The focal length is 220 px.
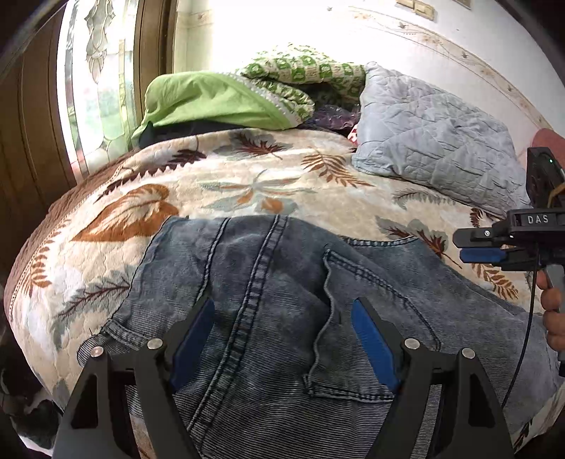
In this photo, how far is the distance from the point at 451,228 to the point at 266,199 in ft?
1.156

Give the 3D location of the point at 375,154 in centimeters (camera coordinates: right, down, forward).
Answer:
(20.9, -19.8, 42.1)

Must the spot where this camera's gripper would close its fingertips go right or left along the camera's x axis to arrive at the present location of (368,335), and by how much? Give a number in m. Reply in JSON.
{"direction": "right", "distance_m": 0.040}

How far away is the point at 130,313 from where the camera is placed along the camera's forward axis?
11.9 centimetres

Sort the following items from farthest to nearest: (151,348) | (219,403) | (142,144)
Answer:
(142,144) → (219,403) → (151,348)

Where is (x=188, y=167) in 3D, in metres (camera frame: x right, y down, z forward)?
(-0.170, -0.138, 0.354)

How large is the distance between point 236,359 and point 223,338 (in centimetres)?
1.5

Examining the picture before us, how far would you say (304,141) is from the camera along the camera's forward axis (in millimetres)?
489

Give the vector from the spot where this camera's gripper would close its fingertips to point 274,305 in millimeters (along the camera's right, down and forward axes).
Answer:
(-4, 5, 3)

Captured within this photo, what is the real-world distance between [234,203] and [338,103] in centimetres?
58.3

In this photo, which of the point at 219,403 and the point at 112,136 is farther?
the point at 112,136

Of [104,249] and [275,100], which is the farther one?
[275,100]

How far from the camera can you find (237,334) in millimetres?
120

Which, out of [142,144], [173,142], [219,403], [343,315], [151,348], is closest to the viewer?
[151,348]

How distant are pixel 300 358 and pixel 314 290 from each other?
0.050m

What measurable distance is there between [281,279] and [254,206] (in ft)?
0.521

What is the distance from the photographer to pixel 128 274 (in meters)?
0.174

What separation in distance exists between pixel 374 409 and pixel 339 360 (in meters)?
0.045

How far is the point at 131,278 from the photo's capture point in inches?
6.78

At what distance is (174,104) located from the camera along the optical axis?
1.270 ft

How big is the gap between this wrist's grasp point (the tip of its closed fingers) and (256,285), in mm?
21

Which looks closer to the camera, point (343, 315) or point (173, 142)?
point (343, 315)

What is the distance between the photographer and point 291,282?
0.481ft

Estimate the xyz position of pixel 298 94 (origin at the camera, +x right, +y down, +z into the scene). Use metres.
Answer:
(0.043, -0.387, 0.468)

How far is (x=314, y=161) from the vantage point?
0.417 metres

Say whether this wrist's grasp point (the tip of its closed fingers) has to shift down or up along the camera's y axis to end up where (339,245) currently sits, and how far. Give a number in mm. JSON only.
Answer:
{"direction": "up", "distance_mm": 32}

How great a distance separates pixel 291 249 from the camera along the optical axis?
0.541 ft
